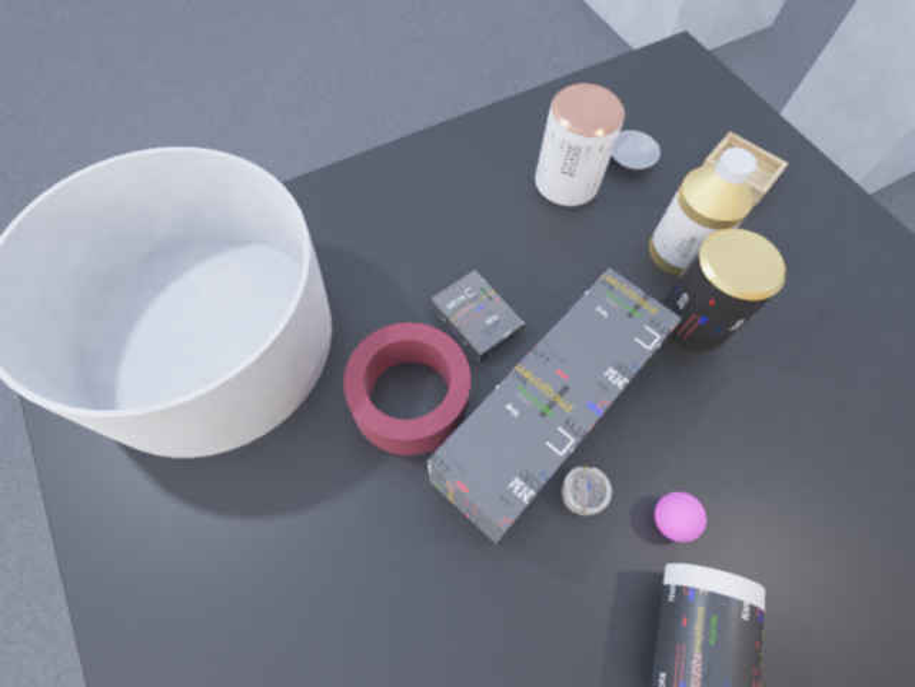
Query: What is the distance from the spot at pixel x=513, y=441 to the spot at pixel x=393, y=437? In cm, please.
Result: ~10.1 cm.
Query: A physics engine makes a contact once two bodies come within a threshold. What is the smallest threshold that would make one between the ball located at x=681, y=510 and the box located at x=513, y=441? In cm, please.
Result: ~8.2 cm.
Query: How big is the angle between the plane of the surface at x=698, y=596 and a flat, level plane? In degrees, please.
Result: ~38 deg.
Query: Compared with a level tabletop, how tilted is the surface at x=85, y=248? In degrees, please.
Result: ~88 deg.
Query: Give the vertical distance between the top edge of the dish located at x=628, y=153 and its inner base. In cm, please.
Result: ~1.0 cm.
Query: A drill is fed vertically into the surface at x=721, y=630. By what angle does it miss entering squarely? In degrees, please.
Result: ~11 deg.
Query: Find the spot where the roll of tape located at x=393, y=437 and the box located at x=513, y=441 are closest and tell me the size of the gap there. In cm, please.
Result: ~1.3 cm.
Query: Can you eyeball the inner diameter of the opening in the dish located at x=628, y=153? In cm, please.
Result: ~5.4 cm.
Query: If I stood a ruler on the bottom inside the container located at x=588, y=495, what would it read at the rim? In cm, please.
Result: ~1.5 cm.
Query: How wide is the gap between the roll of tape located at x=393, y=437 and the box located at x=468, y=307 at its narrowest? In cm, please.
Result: ~2.0 cm.
